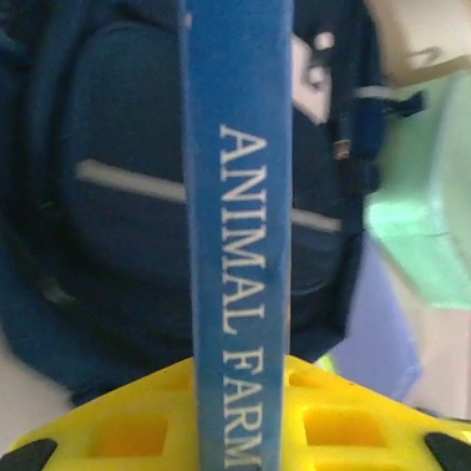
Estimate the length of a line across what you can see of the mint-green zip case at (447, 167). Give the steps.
True span ≈ 29.8 cm
Edge pixels: (431, 305), (459, 73)
Span in the image = sqrt((459 - 431)^2 + (305 - 73)^2) = 234 px
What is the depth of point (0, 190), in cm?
24.2
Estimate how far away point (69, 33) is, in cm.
26.4
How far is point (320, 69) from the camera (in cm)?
44.1
